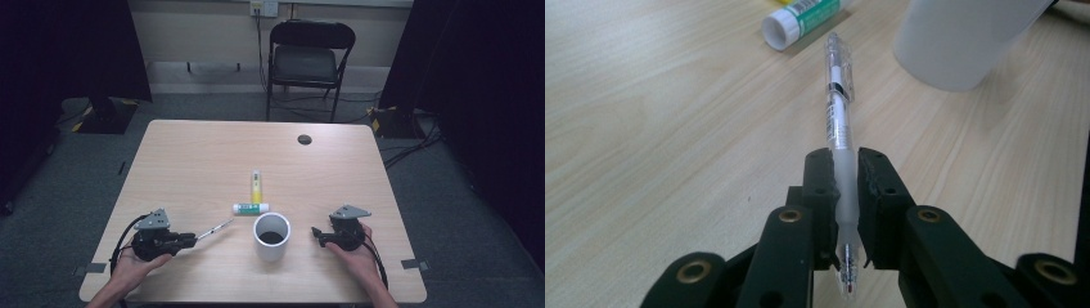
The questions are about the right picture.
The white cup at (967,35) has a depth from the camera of 18.5 cm.
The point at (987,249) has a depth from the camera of 15.4 cm.
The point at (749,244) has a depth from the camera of 13.4 cm.
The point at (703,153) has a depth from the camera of 15.5 cm.
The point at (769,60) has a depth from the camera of 20.4 cm.
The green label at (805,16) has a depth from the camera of 20.4 cm.
